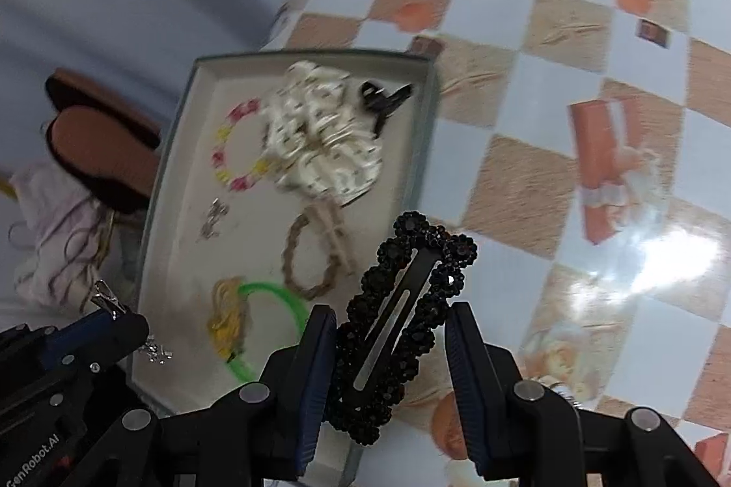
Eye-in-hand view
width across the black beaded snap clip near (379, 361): 3 cm
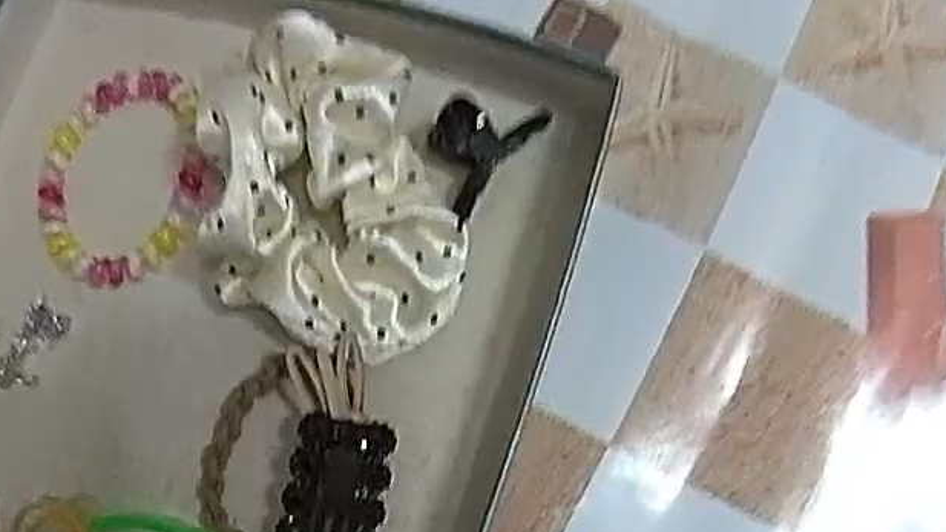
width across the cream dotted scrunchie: 7 cm
